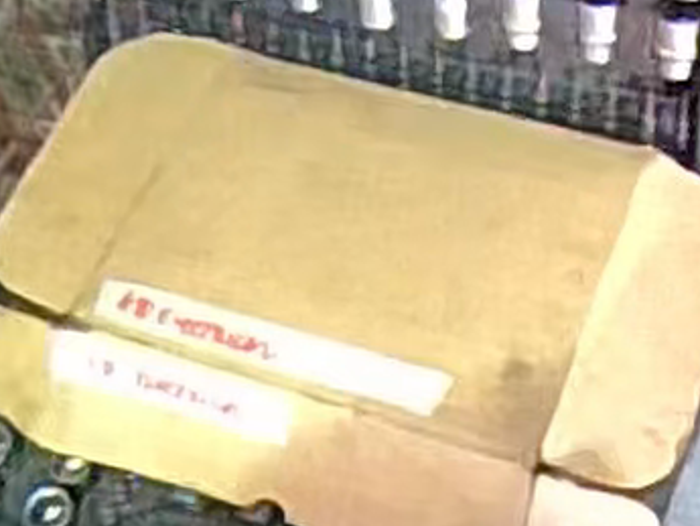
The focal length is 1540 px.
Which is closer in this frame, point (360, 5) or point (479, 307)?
point (479, 307)

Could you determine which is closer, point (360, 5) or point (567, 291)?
point (567, 291)

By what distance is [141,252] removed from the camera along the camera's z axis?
2.728ft

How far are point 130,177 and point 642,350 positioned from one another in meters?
0.30

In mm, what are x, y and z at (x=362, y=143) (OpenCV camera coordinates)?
(7, -67, 863)

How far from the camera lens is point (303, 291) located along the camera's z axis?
80.5cm

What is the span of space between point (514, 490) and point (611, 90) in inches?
9.78

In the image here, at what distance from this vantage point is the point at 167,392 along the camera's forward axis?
79.8cm

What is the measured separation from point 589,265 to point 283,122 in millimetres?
201

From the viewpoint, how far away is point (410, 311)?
0.79 metres

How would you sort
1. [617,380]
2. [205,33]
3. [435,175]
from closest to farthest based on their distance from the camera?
[617,380]
[435,175]
[205,33]

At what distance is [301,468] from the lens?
30.63 inches

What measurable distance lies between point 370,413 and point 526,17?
0.24 m

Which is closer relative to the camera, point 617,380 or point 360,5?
point 617,380

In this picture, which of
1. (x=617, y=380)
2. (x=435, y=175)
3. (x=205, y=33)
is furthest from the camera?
(x=205, y=33)

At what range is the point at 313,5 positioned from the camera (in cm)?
88.6

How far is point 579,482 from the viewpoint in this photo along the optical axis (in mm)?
735

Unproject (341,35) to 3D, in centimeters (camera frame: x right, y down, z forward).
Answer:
(-0.5, -13.3, 89.6)

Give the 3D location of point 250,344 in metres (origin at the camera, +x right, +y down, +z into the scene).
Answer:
(-0.050, 0.041, 0.790)

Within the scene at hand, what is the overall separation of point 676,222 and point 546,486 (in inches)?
6.56

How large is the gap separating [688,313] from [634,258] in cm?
4.0

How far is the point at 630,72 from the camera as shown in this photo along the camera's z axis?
84.3 cm

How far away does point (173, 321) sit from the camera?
0.80m
